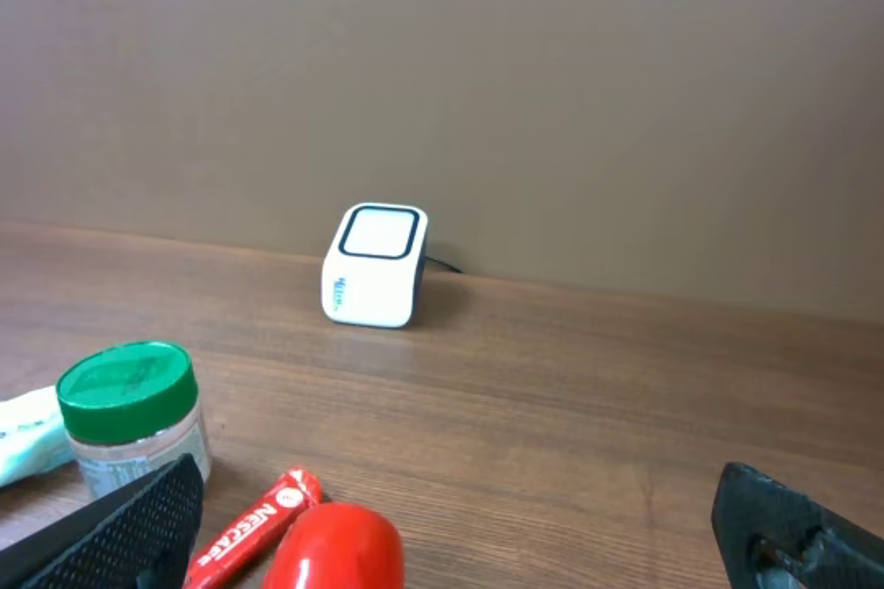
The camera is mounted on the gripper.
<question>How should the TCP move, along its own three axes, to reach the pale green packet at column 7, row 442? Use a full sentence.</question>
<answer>In the end effector's own frame, reaching the pale green packet at column 7, row 442 takes a move of 27.0 cm to the left, 14.0 cm down and 17.4 cm forward.</answer>
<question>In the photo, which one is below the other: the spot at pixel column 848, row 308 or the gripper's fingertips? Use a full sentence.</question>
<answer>In the photo, the gripper's fingertips are below the spot at pixel column 848, row 308.</answer>
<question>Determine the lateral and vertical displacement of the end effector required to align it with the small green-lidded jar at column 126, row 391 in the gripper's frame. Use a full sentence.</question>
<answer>In the tool frame, pointing the fingers straight at the small green-lidded jar at column 126, row 391 calls for a shift of 17.4 cm to the left and 9.0 cm down.</answer>
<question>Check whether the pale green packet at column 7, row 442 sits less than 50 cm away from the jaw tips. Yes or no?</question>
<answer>Yes.</answer>
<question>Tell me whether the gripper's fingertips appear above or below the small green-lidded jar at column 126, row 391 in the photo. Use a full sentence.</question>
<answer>In the photo, the gripper's fingertips are below the small green-lidded jar at column 126, row 391.</answer>
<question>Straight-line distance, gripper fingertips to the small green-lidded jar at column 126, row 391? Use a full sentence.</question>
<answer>From the fingertips, the distance to the small green-lidded jar at column 126, row 391 comes to 25.0 cm.</answer>
